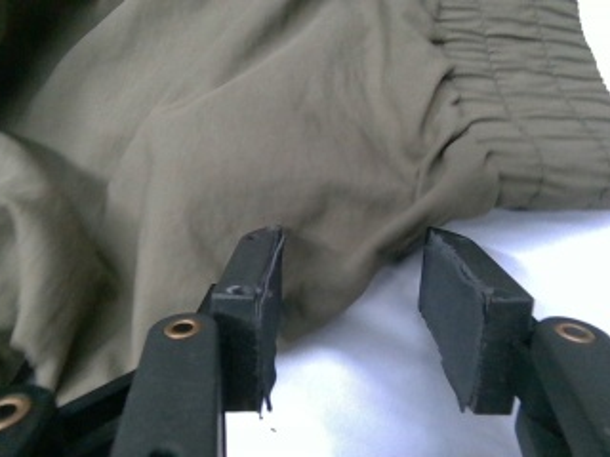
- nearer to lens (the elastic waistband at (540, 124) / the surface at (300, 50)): elastic waistband at (540, 124)
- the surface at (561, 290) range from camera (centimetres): 11.3
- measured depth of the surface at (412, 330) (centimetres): 10.5
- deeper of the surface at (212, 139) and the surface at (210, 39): surface at (210, 39)
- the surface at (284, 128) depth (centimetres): 11.2
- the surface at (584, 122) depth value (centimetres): 9.8
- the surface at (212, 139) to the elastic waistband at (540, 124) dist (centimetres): 8.6
